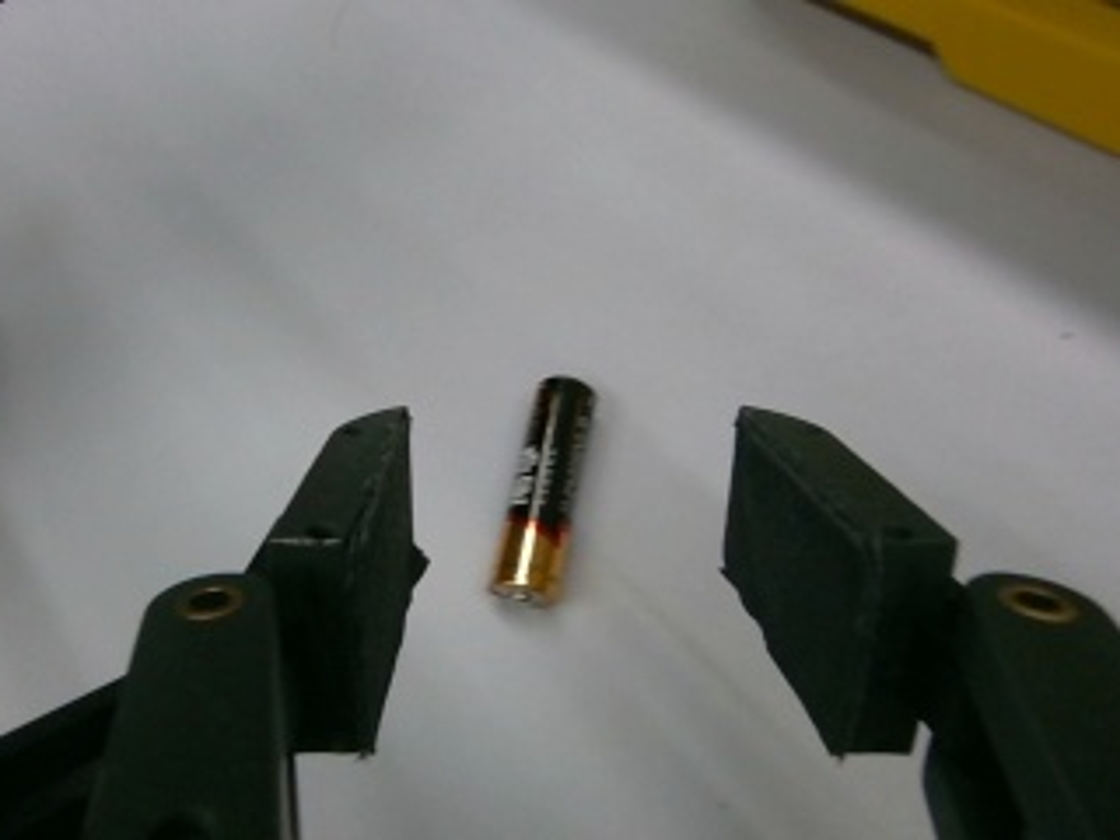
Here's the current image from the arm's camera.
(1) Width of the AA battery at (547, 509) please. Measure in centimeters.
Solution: That'd be about 1.1 centimetres.
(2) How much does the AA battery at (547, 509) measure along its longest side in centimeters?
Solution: Maybe 4.8 centimetres.
